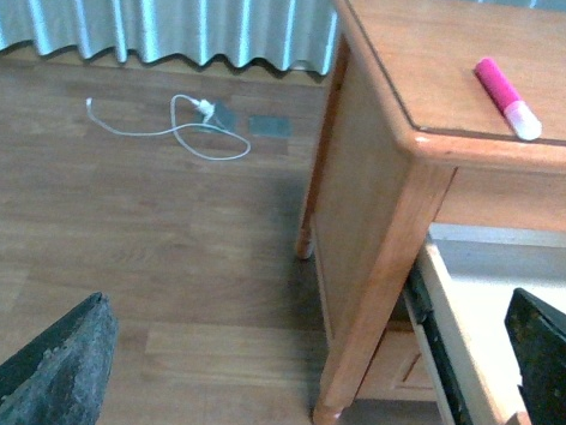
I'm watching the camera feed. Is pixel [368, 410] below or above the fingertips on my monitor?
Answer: Pixel [368, 410] appears below the fingertips in the picture.
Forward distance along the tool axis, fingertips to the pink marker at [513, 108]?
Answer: It's 29.1 centimeters.
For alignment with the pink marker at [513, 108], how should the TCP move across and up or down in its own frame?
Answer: Move 19.4 centimeters right and 4.4 centimeters down.
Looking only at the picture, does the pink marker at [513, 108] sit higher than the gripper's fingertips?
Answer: Yes.
